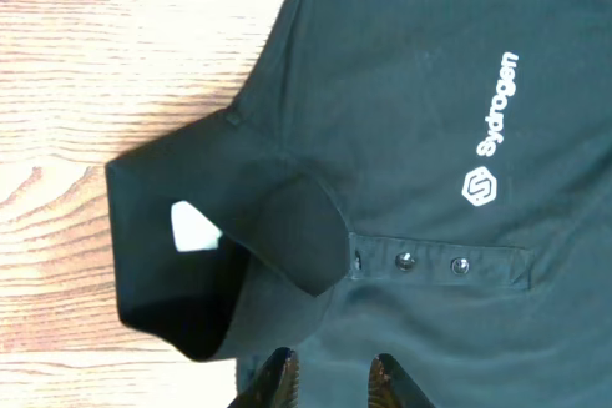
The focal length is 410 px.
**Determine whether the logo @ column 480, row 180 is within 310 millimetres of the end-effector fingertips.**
Yes

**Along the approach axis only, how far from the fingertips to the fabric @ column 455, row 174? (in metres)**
Around 0.180 metres forward.

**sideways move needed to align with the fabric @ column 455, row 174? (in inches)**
Should be 3.1 inches to the right.

